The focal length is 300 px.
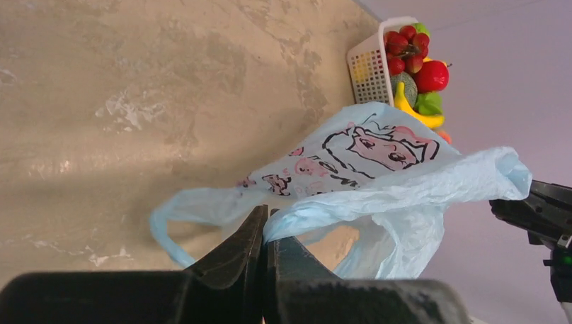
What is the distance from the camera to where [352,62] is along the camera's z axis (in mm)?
692

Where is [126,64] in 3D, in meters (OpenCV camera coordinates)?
(-0.180, -0.109, 0.341)

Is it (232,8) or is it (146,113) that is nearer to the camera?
(146,113)

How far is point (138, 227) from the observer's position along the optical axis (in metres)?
0.346

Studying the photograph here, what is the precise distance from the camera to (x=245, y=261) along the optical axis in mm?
81

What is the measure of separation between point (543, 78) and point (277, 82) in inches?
29.13

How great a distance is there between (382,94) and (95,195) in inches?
21.86

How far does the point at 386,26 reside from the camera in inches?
24.54

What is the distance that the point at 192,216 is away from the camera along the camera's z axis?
0.373 meters

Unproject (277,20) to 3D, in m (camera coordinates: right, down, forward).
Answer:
(-0.014, -0.247, 0.533)

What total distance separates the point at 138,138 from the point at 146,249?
130 millimetres

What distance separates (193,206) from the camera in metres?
0.370

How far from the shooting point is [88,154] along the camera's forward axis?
31.0 cm

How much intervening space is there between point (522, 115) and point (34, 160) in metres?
1.032

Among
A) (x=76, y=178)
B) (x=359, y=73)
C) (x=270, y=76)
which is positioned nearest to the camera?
(x=76, y=178)

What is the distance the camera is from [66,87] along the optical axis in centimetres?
29.8

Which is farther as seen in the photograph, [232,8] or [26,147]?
[232,8]

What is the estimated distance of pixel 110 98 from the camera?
328 millimetres

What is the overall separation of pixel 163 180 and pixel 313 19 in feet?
1.458

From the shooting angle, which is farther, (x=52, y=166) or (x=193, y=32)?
(x=193, y=32)

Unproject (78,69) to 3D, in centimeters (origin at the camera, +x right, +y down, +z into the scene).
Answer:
(-21.1, -9.4, 30.6)

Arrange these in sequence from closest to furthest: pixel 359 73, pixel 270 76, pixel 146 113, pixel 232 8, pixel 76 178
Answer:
pixel 76 178 → pixel 146 113 → pixel 232 8 → pixel 270 76 → pixel 359 73

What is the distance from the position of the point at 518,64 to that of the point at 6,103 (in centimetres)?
106.5
